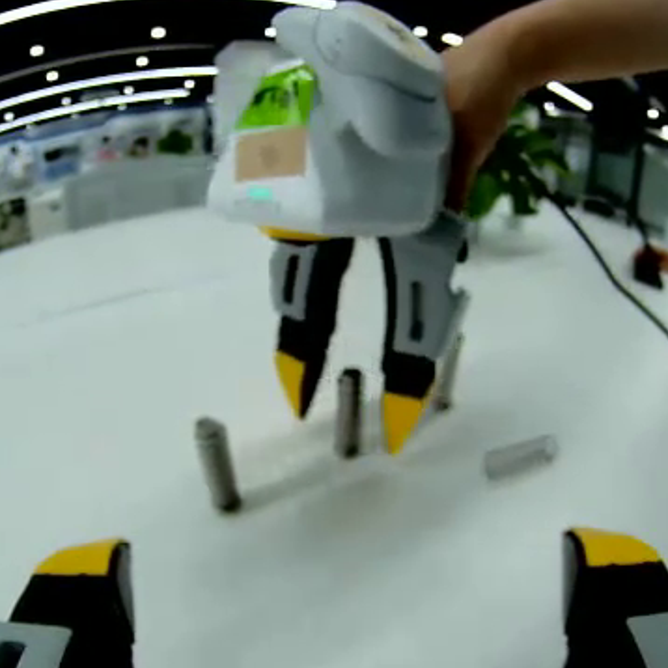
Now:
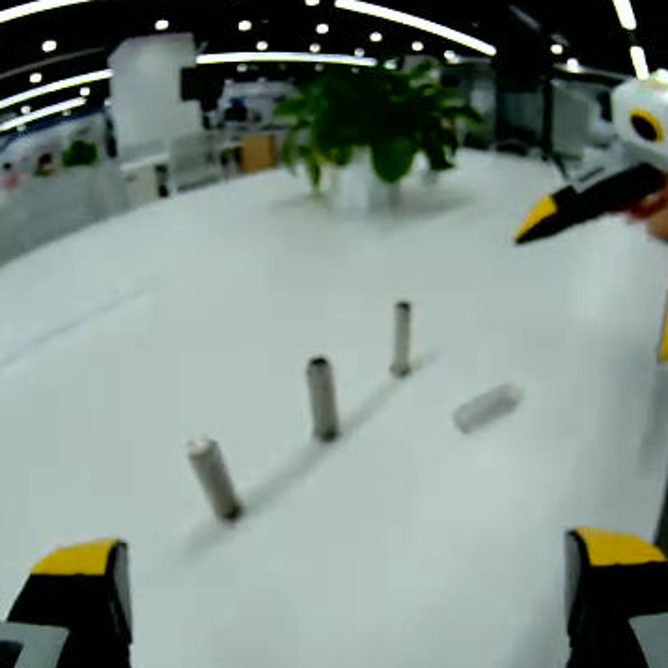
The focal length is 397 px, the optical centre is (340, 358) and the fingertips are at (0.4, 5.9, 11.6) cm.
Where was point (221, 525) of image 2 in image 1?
[219, 514]
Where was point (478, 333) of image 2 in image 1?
[529, 381]
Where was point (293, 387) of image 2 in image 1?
[324, 395]
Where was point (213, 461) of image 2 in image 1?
[219, 445]
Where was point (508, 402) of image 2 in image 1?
[544, 456]
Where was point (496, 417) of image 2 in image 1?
[528, 469]
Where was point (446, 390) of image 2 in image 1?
[483, 433]
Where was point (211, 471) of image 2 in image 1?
[215, 454]
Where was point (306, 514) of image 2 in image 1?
[307, 524]
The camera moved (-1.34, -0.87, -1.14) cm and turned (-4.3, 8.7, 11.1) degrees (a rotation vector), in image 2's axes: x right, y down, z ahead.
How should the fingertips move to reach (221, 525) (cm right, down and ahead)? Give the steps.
Match in image 1: (219, 514)
Lens distortion: noticeable, but triangulation still works here
Corrected for the turn = (219, 514) rotated by (4.3, -8.7, -11.1) degrees = (186, 514)
Disparity in x = 186 - 221 = -35 px
Pixels from centre = 186 - 340 = -154 px
Depth = (focal length * move right - pixels from centre * move ahead) / disparity = (397 * (-1.34) - (-154) * (-1.14)) / (-35) = (-531.98 - 175.56) / (-35) = -707.54 / (-35) = 20.2 cm
Right of the camera ~ -6.7 cm
Down from the camera ~ 9.4 cm
From the fingertips = (right, down, depth) - fingertips = (-6.7, 9.4, 20.2) - (0.4, 5.9, 11.6) = (-7.1, 3.5, 8.6) cm
Is that point where the fingertips would close? no
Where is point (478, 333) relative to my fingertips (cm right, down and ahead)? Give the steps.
Match in image 1: (529, 381)
Lens distortion: too large to triangulate
Estimated depth ~ 34.2 cm
Right of the camera ~ 12.4 cm
Down from the camera ~ -2.3 cm
From the fingertips = (right, down, depth) - fingertips = (12.4, -2.3, 34.2) - (0.4, 5.9, 11.6) = (12.0, -8.2, 22.6) cm
Is that point where the fingertips would close? no
